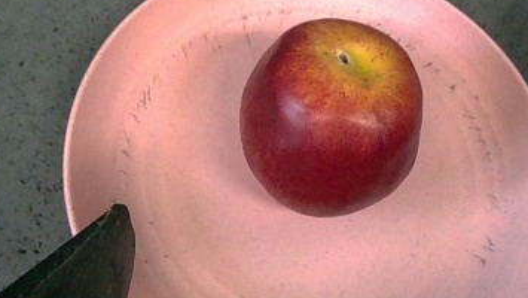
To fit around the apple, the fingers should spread 7.4 centimeters.
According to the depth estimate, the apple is 22.5 centimeters from the camera.
